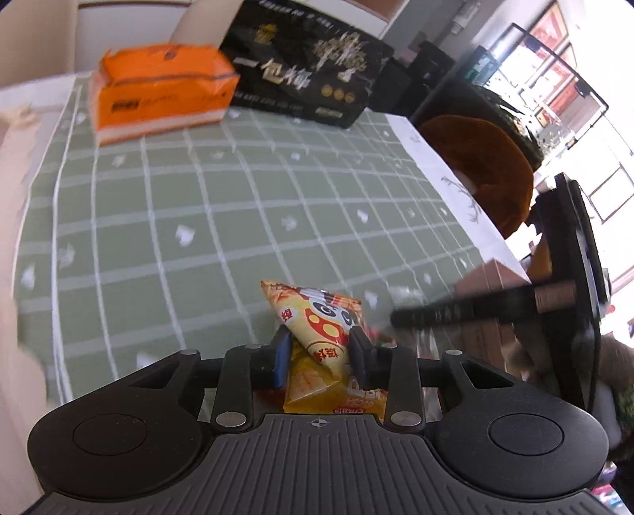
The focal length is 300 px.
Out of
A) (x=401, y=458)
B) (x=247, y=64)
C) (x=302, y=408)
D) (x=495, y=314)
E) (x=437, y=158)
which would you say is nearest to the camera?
(x=401, y=458)

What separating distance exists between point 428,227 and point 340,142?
0.178 m

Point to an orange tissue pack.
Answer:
(158, 87)

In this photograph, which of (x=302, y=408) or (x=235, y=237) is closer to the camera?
(x=302, y=408)

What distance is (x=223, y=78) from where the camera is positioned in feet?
0.850

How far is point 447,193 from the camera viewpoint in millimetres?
506

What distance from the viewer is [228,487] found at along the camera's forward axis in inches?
1.58

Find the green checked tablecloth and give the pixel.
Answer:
[197, 221]

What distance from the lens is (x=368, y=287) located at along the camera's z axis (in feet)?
0.924

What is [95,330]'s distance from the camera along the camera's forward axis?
0.491ft

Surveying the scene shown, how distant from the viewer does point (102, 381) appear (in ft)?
0.446

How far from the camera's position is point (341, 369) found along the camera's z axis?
0.122m

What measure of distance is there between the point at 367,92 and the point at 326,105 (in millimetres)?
73

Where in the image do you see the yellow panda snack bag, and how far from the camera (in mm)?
(317, 321), 133 mm

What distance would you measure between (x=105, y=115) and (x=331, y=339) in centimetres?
27.1

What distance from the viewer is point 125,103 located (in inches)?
7.96

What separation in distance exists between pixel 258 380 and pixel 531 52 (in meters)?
3.639

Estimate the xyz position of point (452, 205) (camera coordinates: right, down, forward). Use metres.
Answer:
(0.243, -0.103, 0.489)

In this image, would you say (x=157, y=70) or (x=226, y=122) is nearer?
(x=157, y=70)

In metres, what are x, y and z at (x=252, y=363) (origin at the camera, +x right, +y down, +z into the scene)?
(-0.022, 0.034, 0.094)
